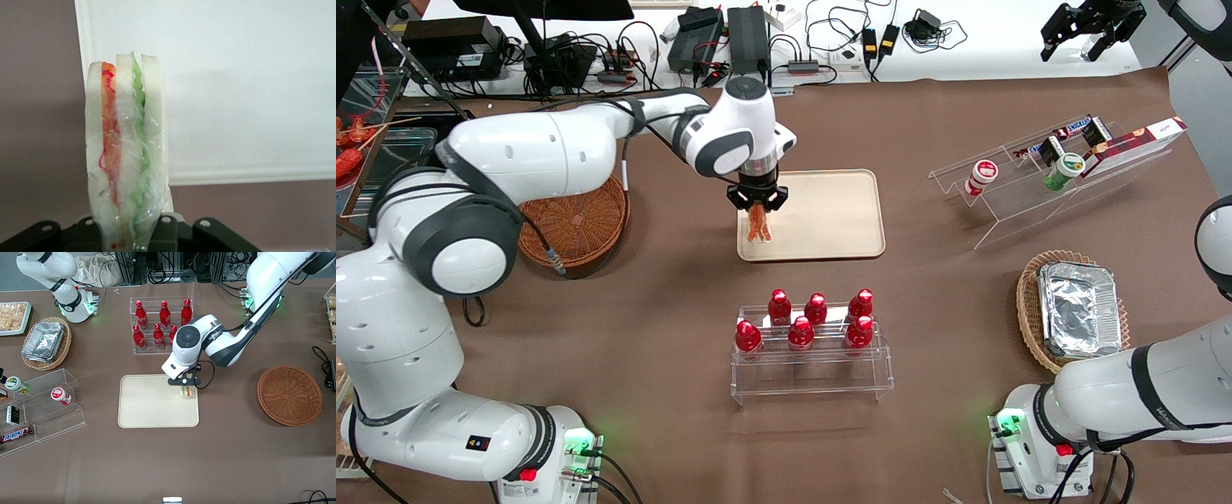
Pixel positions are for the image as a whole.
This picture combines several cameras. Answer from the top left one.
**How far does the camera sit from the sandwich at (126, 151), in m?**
Approximately 0.130m

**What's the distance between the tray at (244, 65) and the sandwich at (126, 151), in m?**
Approximately 0.197m

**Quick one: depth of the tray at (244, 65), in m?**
Approximately 0.271m

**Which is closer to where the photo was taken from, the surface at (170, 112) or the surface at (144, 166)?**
The surface at (144, 166)

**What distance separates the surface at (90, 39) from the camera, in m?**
Approximately 0.259m

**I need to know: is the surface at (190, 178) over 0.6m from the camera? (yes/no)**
No

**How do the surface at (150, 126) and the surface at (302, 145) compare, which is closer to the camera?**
The surface at (150, 126)

